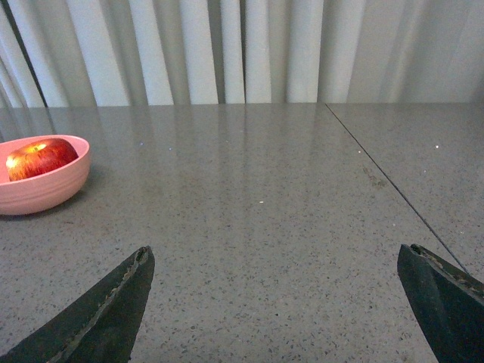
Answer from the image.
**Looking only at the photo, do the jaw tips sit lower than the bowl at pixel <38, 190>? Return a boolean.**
true

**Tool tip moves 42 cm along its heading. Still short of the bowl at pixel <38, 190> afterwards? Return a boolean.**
false

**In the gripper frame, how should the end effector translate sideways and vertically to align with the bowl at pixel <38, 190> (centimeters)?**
left: 21.2 cm / down: 8.4 cm

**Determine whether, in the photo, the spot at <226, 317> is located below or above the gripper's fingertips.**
below

